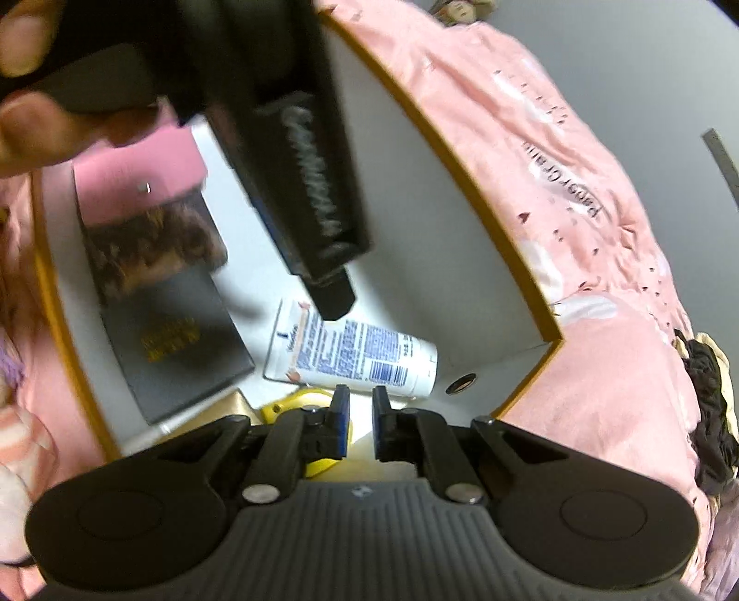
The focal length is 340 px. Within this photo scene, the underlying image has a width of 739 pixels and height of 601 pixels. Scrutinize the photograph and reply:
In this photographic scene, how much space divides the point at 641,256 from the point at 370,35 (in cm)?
67.4

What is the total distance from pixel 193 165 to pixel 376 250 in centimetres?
16.2

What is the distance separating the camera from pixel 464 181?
18.4cm

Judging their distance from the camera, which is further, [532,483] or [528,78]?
[528,78]

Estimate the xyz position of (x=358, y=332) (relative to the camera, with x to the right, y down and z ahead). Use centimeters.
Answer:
(-0.3, 1.5, 24.0)

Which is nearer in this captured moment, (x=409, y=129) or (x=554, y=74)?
(x=409, y=129)

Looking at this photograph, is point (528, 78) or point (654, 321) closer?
point (654, 321)

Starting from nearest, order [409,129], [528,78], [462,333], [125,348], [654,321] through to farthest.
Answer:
[125,348] < [409,129] < [462,333] < [654,321] < [528,78]

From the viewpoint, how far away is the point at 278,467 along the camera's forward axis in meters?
0.067

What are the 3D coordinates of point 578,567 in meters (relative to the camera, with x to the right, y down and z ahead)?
(0.031, 0.036, 0.032)

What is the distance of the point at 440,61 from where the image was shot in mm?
447

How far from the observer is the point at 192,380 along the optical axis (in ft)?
0.582

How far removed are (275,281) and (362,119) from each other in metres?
0.135

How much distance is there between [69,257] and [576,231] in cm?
51.6

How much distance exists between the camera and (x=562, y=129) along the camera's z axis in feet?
1.759

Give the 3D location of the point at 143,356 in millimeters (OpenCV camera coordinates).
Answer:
(-126, 26, 170)

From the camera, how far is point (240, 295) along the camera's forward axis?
0.232 metres

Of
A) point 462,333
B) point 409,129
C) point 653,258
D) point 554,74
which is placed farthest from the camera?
point 554,74

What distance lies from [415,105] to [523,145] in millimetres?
406

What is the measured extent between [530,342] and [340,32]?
9.97 inches

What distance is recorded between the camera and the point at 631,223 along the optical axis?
0.526 meters

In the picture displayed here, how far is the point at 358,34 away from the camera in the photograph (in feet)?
1.073

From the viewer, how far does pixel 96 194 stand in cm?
18.9
